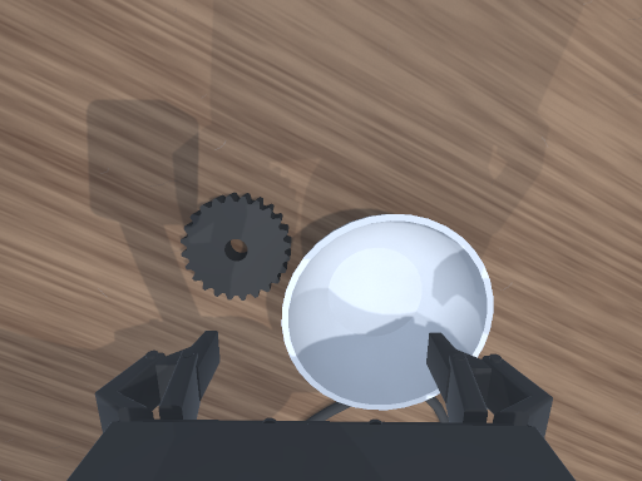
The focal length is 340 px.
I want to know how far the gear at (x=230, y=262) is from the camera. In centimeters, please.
about 17.0 cm
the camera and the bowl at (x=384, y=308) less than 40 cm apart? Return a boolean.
true
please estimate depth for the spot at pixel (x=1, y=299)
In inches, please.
about 7.2 in
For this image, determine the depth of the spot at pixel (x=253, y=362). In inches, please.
about 7.9 in
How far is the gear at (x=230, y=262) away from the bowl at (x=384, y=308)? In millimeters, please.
about 88 mm
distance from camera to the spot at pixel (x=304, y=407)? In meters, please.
about 0.210 m
